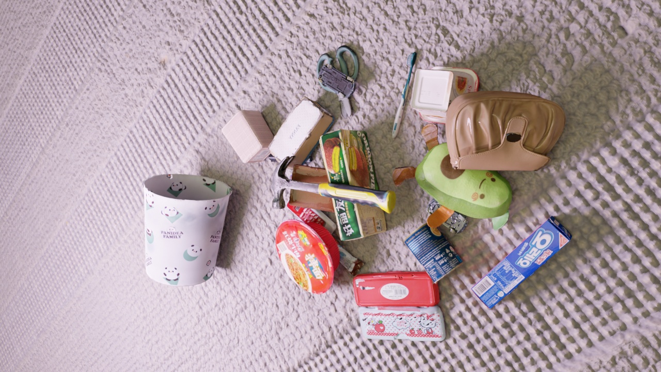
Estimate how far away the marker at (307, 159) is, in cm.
120.8
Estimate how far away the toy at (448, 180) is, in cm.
94.8
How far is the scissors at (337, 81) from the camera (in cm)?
111.3
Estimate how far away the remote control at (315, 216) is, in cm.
115.9
